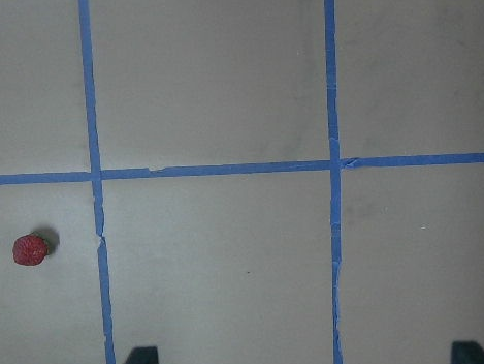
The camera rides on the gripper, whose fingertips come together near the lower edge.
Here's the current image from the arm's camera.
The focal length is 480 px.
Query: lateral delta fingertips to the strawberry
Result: The TCP must translate sideways to align with the strawberry, by 0.246 meters to the left.
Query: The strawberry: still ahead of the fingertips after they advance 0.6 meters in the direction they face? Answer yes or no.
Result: No.
